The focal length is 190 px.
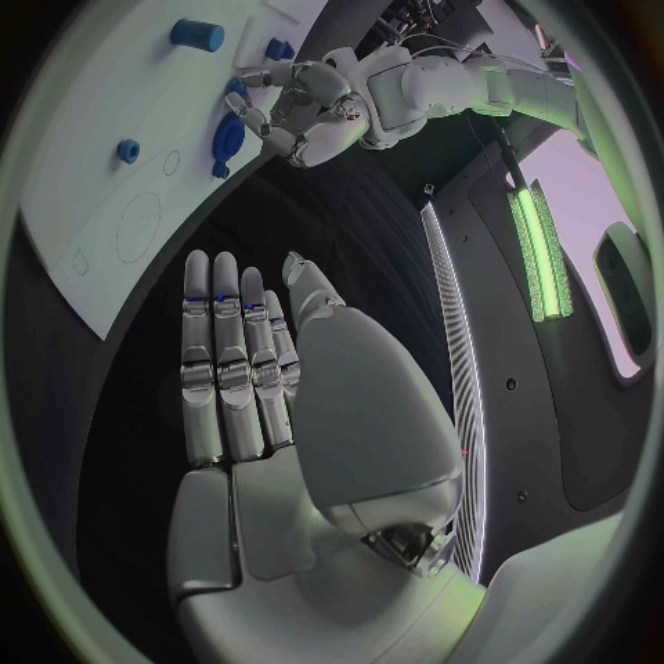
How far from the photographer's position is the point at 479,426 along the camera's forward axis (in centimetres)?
124.2

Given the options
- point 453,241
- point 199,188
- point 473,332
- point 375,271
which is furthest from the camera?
point 453,241

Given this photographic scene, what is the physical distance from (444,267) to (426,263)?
0.294m

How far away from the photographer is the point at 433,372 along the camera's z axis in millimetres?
1378

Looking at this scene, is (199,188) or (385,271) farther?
(385,271)

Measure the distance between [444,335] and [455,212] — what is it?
1621mm

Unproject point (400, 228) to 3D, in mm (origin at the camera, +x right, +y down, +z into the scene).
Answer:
(814, -911, 1855)

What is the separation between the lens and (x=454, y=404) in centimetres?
151.5

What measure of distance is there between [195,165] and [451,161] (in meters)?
3.693

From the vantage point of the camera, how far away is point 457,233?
208.3 centimetres

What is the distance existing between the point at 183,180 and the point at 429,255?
2.947m

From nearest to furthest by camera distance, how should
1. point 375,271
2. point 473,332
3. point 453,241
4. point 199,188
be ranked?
point 199,188, point 375,271, point 473,332, point 453,241

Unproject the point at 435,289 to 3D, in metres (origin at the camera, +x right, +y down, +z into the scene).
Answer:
(1.352, -0.417, 2.081)

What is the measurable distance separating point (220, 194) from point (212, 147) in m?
0.141

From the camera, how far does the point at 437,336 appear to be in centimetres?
165.9

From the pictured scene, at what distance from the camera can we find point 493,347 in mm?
1328

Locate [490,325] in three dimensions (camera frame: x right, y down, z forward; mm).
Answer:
(1600, -44, 1409)

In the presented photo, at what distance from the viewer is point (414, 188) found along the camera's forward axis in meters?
2.675

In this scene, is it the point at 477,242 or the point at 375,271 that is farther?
the point at 477,242

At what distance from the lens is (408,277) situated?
5.092 ft

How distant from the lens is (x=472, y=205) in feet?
6.266

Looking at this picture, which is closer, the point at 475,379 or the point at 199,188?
the point at 199,188

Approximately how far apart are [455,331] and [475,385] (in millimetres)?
559
